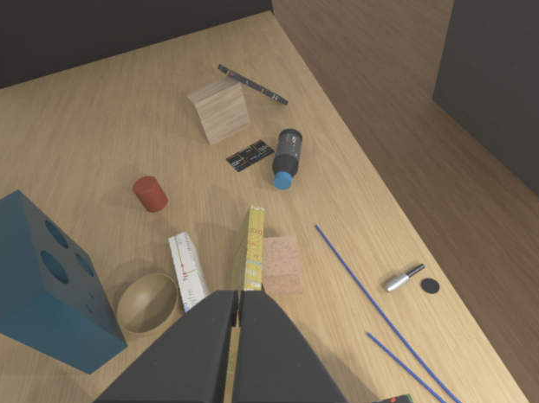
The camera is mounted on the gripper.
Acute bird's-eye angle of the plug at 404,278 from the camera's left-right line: 30 deg
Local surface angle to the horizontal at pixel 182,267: 0 deg
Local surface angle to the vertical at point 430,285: 90 deg
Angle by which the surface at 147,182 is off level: 0 deg
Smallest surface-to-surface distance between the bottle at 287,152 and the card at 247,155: 1.7 centimeters
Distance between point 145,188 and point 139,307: 20.2 centimeters
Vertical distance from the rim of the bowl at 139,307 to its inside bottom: 3.4 centimeters
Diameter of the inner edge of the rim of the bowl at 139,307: 8.1 centimeters
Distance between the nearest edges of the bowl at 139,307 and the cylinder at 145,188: 15.9 centimeters
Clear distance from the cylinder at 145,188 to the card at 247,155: 13.7 centimeters
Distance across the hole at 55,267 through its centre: 4.8 centimeters
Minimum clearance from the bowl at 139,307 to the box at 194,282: 0.5 centimeters
